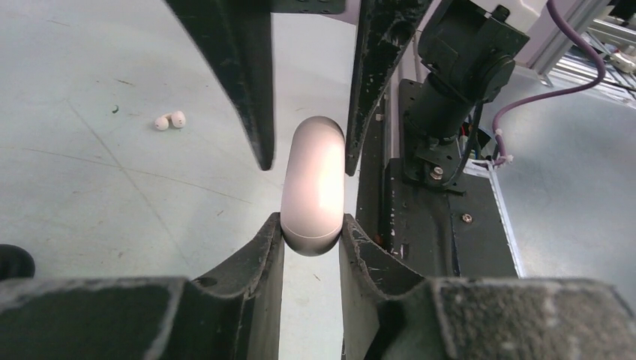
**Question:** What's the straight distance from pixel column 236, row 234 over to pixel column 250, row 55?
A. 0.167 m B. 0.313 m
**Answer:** A

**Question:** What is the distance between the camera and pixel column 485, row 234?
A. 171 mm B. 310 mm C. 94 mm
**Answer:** B

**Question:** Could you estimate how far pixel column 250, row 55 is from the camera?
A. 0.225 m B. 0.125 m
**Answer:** B

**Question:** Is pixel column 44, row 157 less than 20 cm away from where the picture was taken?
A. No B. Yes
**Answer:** A

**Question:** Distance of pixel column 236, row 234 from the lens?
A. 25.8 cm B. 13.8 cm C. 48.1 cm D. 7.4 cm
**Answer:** A

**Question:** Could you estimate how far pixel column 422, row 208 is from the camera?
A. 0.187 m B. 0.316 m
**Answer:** B

